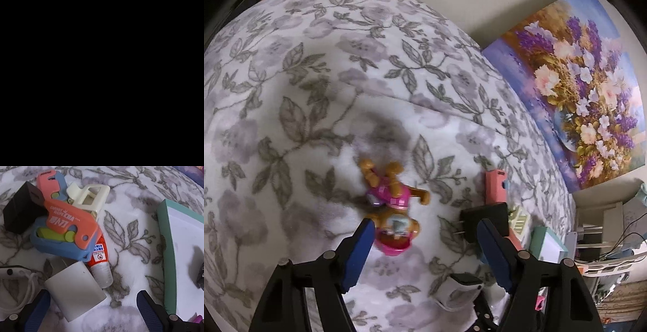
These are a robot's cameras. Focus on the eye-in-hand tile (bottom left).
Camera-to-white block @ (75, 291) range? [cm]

10.1 centimeters, roughly.

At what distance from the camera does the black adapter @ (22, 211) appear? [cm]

It's 10.7 centimeters away.

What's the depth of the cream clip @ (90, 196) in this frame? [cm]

Somewhere near 14.6 centimeters.

